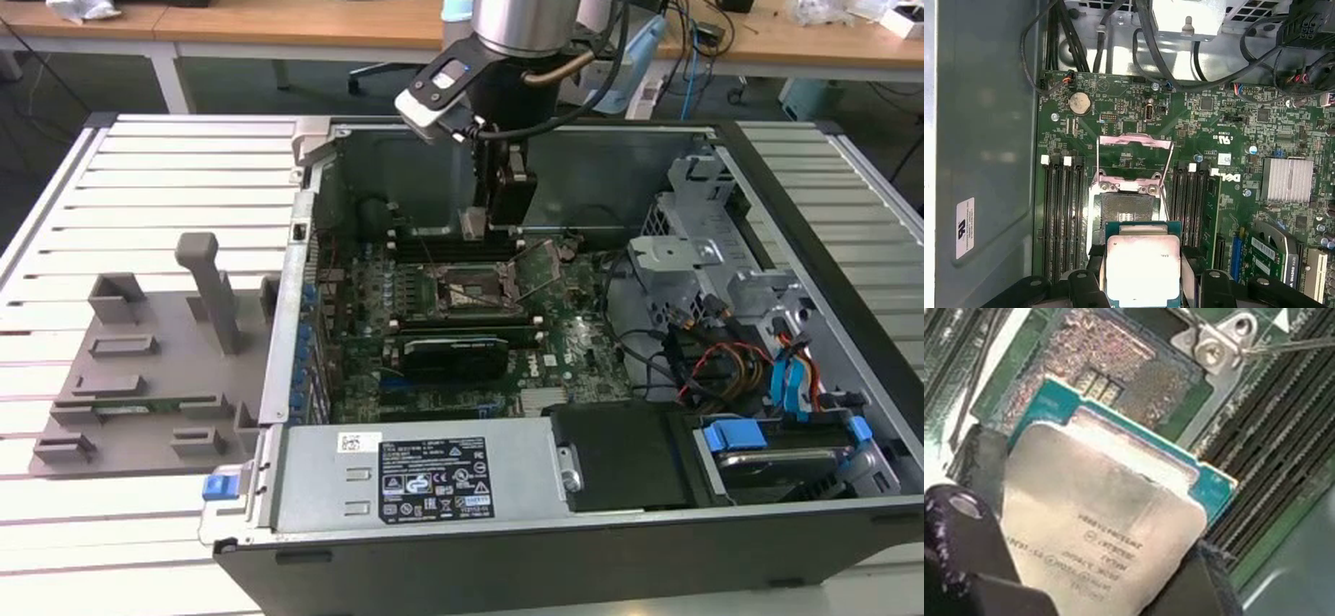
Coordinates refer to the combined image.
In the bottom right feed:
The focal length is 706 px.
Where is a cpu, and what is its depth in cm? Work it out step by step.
Pixel: (1095, 535)
Edge pixels: (1006, 470), (1174, 571)
Apparent span = √((1174 − 1006)² + (571 − 470)²) = 196 px
Actual span ≈ 4.1 cm
Depth = focal length × actual span / apparent span = 706 × 4.1 / 196 = 14.8 cm
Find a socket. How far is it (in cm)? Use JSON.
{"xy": [1107, 355], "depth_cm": 23.2}
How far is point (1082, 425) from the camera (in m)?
0.135
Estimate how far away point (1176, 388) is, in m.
0.237
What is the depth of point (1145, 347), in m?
0.231
